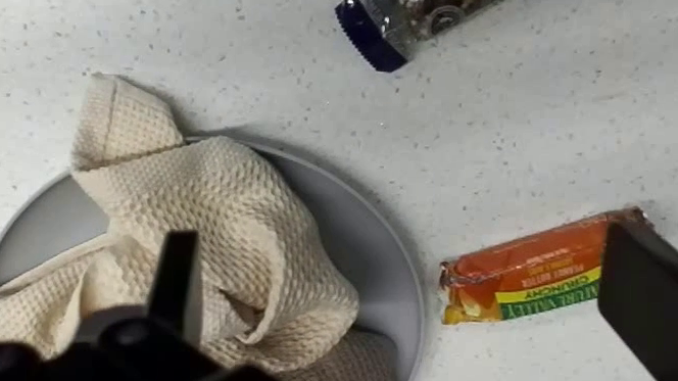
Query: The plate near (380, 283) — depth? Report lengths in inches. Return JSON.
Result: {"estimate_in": 17.6}
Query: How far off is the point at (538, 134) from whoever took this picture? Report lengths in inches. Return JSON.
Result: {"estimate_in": 16.5}
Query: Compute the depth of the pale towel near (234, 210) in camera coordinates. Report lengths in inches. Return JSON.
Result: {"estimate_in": 14.9}
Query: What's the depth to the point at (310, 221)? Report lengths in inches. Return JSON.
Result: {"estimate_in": 15.4}
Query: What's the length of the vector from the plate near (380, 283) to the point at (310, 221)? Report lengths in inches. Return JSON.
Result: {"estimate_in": 3.1}
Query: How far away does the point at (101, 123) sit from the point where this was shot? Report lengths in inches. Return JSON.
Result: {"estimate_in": 14.7}
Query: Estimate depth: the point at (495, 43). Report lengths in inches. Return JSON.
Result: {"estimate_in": 15.4}
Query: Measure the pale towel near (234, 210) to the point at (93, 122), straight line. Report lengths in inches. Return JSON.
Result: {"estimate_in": 3.4}
